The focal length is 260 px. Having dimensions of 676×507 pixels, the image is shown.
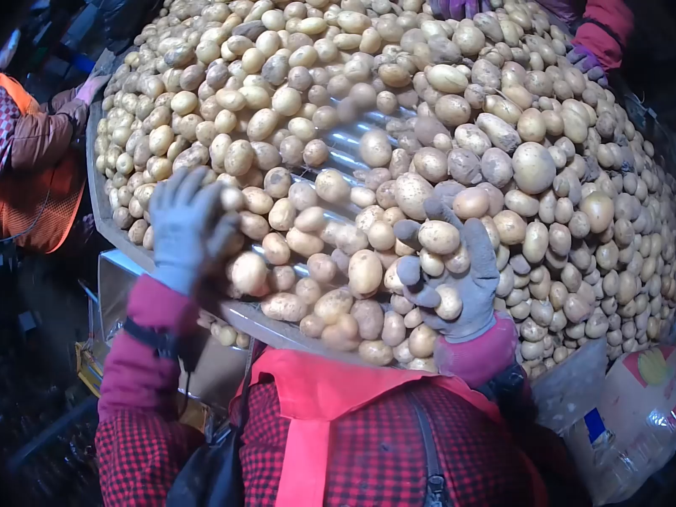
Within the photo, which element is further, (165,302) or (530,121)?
(165,302)

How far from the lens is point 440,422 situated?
15.8 cm

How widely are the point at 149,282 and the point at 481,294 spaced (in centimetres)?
36.0

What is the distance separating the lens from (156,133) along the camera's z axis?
0.981ft

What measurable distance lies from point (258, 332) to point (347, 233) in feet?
0.611

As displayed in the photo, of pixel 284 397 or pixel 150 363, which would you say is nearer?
pixel 284 397

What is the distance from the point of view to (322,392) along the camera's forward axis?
0.619 feet

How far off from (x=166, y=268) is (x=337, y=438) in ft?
0.885

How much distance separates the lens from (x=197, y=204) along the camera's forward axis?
0.928ft

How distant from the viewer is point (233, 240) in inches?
13.52

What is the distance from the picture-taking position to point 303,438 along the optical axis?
0.134 m

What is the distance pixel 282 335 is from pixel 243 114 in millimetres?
329

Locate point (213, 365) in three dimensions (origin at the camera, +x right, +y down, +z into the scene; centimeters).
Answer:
(-32.4, 28.9, 57.4)

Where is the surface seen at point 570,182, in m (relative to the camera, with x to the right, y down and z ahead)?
(0.277, -0.087, 0.208)

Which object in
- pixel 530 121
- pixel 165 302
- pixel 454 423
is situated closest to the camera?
pixel 454 423

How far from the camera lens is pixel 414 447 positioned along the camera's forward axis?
12.9 cm

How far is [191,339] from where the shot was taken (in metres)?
0.289

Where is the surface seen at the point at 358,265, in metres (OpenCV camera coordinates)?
(0.025, 0.014, 0.319)

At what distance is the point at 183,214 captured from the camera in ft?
0.892

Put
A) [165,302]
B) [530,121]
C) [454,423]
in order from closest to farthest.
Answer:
[454,423], [530,121], [165,302]

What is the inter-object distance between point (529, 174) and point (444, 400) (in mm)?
243

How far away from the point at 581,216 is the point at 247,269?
415 mm
